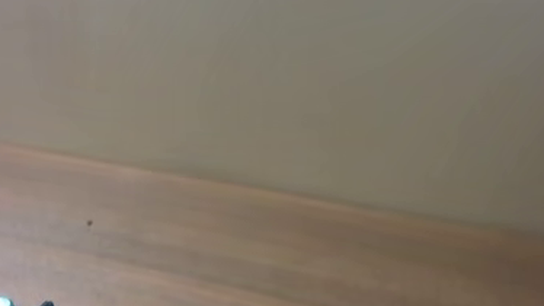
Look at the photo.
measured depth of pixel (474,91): 55.2 cm
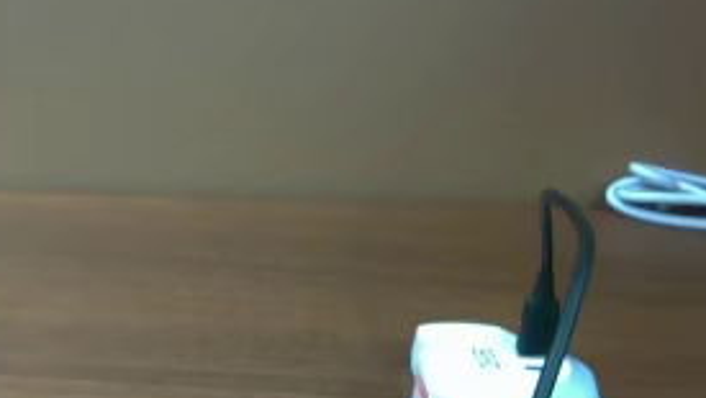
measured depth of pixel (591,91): 64.2 cm
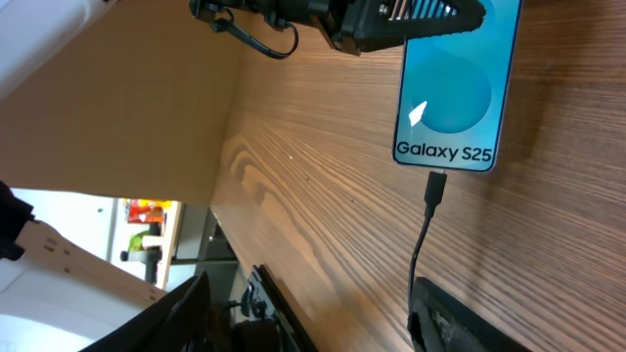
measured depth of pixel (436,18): 19.8 cm
